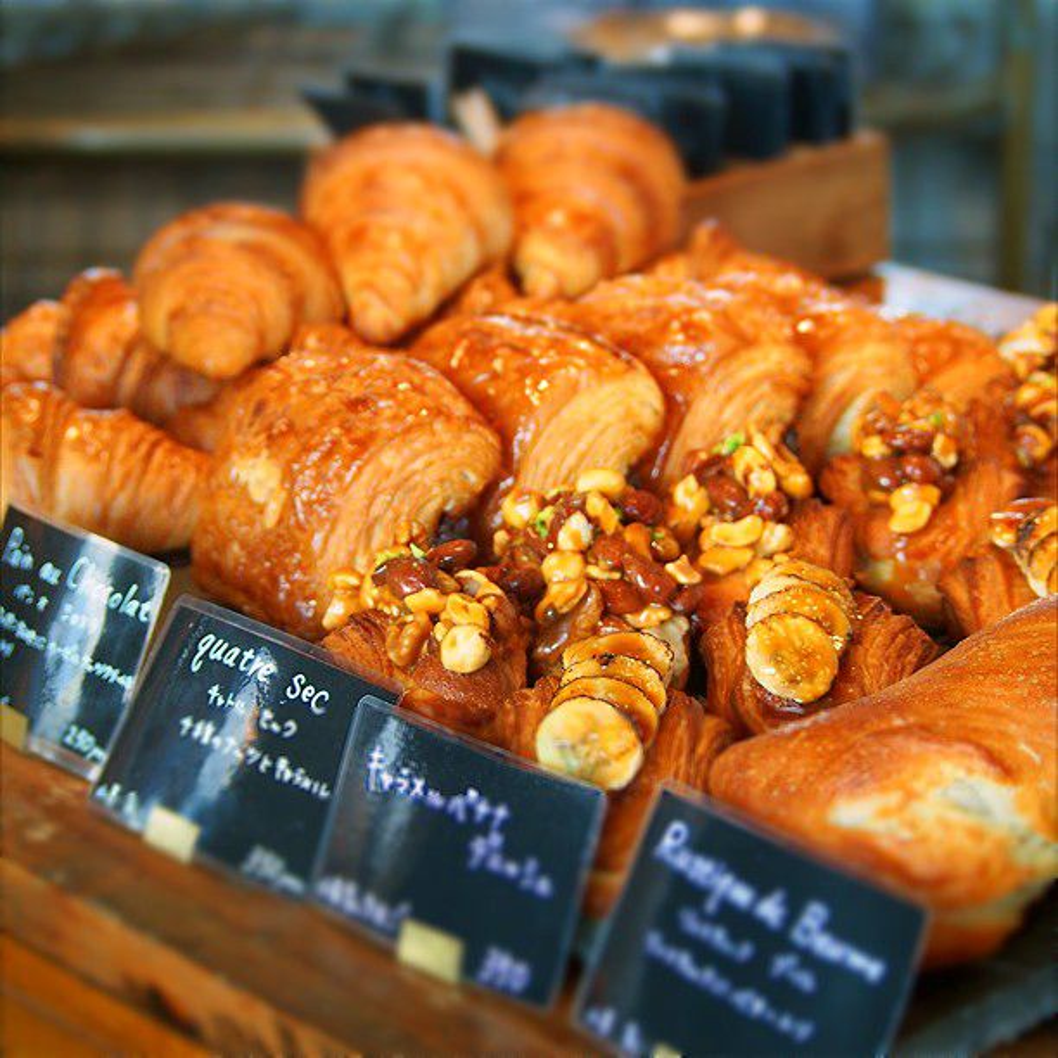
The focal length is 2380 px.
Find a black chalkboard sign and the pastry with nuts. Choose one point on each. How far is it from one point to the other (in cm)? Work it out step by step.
Black chalkboard sign: pixel (745, 946), depth ≈ 65.4 cm
Pastry with nuts: pixel (922, 495), depth ≈ 86.7 cm
Gap across the image ≈ 15.2 cm
Depth gap = 86.7 - 65.4 = 21.3 cm
Total distance = √(gap across the image² + depth gap²) = √(15.2² + 21.3²) = 26.2 cm
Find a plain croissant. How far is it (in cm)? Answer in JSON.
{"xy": [232, 286], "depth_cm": 96.7}
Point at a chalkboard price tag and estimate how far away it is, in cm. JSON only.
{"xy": [458, 854], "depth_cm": 69.7}
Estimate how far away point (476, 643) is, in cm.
76.0
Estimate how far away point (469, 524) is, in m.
0.89
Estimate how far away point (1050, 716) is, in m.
0.71
